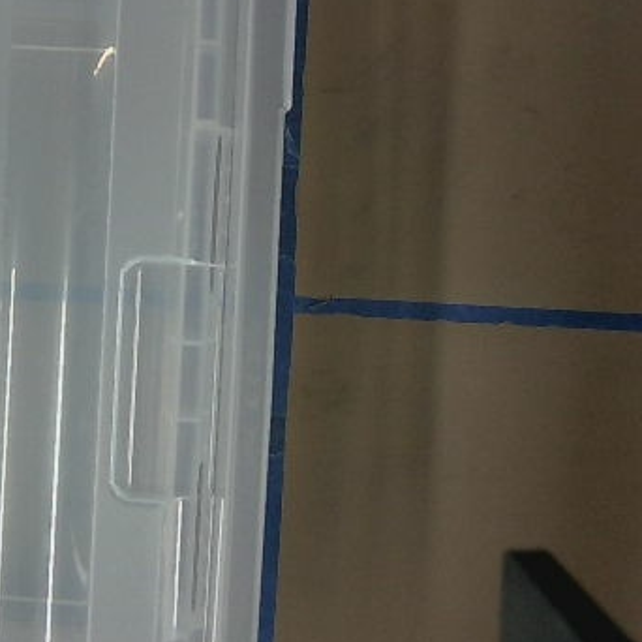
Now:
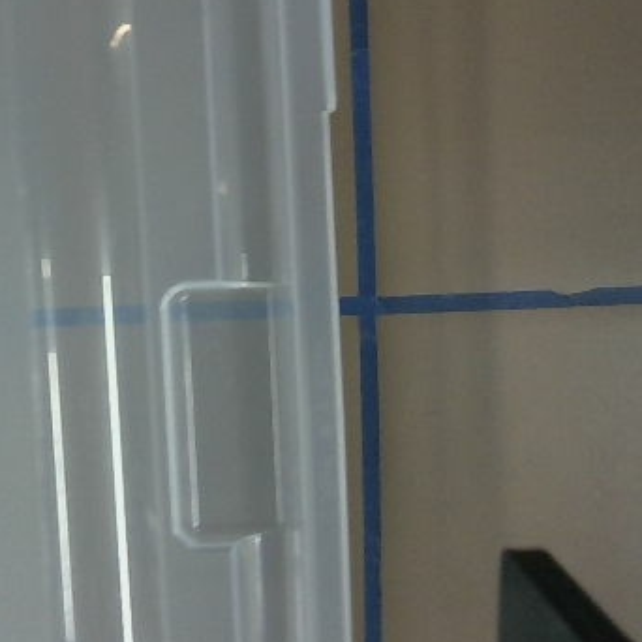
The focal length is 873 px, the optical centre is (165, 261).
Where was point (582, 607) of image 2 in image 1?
on the gripper
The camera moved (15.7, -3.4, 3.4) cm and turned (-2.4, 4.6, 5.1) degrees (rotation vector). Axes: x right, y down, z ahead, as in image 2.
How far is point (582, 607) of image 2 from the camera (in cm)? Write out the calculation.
Same point in image 1: it moves with the camera, so can't triangulate
Estimated depth ≈ 12.4 cm
